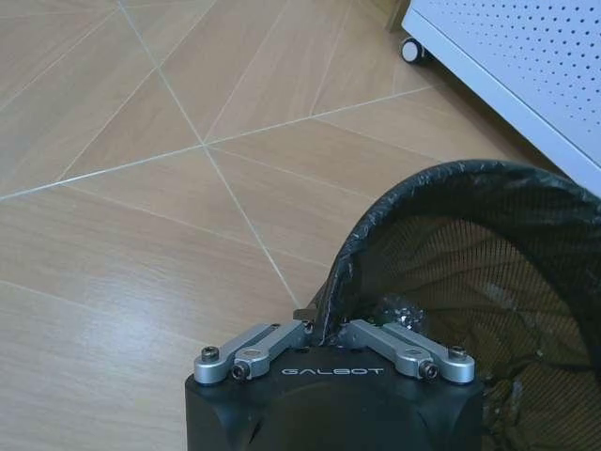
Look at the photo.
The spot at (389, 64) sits 79.0 cm from the camera.
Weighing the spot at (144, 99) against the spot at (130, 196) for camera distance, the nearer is the spot at (130, 196).
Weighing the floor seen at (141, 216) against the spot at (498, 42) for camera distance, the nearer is the floor seen at (141, 216).
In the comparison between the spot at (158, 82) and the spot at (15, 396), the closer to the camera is the spot at (15, 396).
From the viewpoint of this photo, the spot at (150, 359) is 38.1 cm away.
